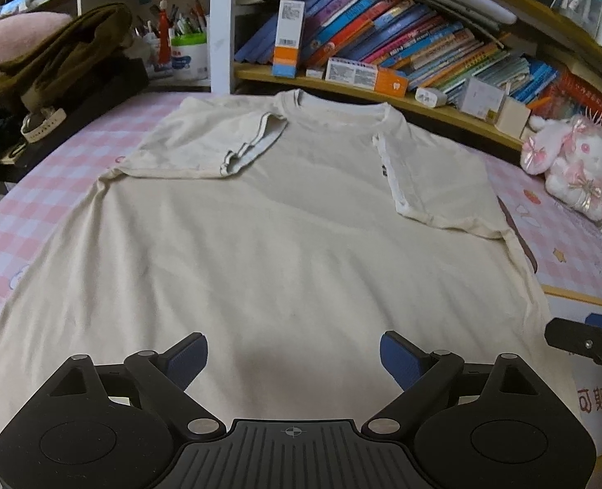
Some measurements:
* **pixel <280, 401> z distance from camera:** 16.4 cm
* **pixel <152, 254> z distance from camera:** 22.9 cm
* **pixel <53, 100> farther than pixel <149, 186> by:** 4.5 cm
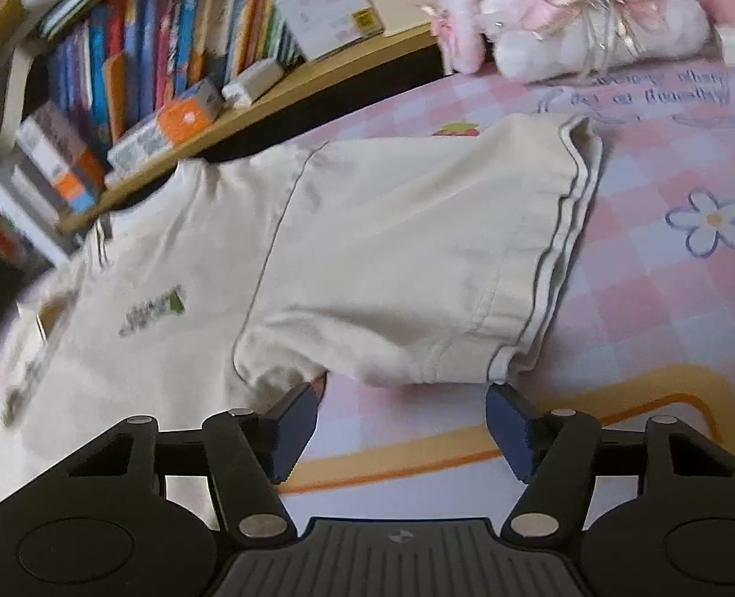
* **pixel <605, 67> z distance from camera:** 24.3 cm
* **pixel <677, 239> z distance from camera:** 16.4 cm
